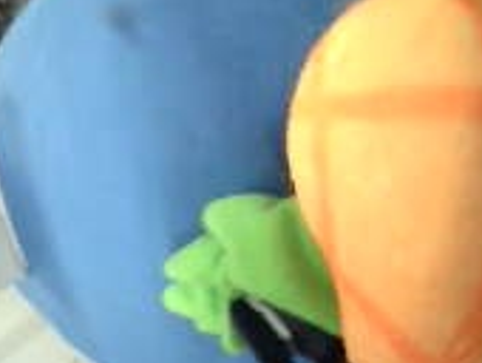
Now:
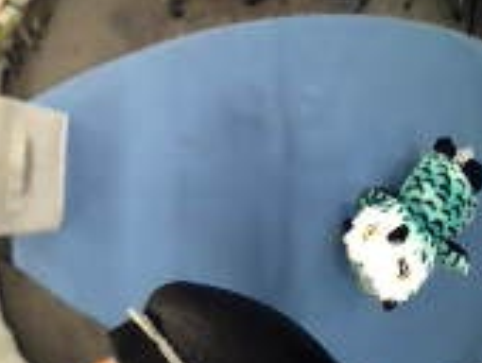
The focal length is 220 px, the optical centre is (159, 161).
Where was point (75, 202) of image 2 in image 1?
[30, 259]
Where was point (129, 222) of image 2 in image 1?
[87, 312]
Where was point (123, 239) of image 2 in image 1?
[89, 325]
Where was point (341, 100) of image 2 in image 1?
out of view
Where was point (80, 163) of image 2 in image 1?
[17, 211]
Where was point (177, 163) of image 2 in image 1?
[123, 266]
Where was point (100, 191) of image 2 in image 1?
[45, 259]
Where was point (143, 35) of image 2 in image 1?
out of view
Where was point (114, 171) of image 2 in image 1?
[49, 240]
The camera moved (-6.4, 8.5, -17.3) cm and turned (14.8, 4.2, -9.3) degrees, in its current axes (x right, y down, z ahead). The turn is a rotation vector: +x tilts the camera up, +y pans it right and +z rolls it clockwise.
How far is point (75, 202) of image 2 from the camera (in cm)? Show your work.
Same point in image 1: (30, 259)
Lens distortion: too large to triangulate
Depth by eye ~ 37.4 cm
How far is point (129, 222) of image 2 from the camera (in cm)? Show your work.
Same point in image 1: (87, 312)
Lens distortion: too large to triangulate
Depth by eye ~ 30.5 cm
